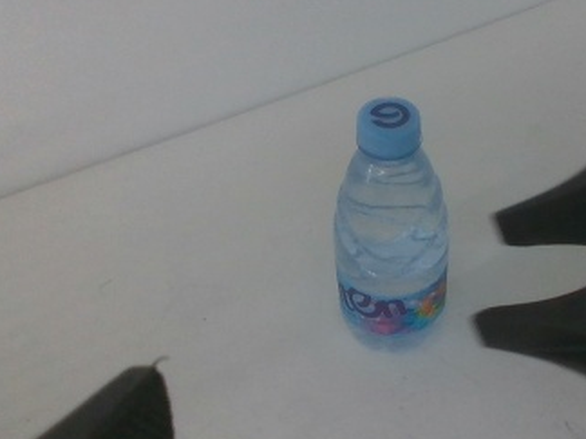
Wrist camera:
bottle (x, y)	column 395, row 228
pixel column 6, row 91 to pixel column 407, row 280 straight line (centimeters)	31.4
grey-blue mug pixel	Not in view
